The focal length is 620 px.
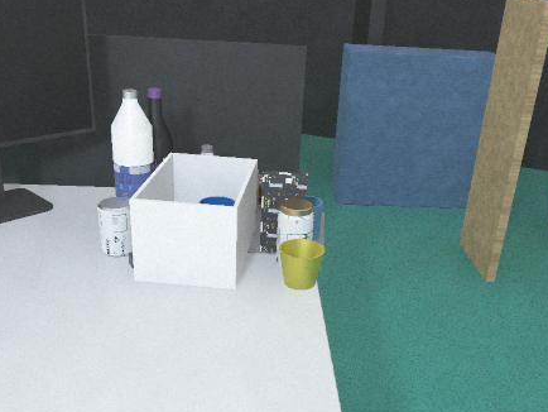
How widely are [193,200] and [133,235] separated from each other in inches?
11.75

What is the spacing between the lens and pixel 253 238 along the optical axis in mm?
1428

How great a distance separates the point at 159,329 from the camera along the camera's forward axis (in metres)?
1.070

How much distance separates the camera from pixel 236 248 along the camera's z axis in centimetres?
117.8

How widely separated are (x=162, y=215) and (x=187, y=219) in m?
0.048

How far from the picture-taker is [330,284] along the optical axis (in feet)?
9.142

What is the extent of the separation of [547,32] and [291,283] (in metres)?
1.824

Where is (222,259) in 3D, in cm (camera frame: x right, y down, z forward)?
(-9.8, 10.3, 118.4)

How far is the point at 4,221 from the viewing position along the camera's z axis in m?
1.452

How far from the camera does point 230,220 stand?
1.152 meters

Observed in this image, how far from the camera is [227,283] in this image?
47.33 inches

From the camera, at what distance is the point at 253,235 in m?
1.441

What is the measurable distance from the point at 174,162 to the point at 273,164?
536 millimetres

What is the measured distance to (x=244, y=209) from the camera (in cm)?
124.8

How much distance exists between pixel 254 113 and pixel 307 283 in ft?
2.573

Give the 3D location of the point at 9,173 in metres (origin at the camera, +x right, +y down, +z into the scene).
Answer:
(-0.795, -0.095, 1.908)

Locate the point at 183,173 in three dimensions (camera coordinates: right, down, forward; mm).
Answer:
(-207, -73, 1442)
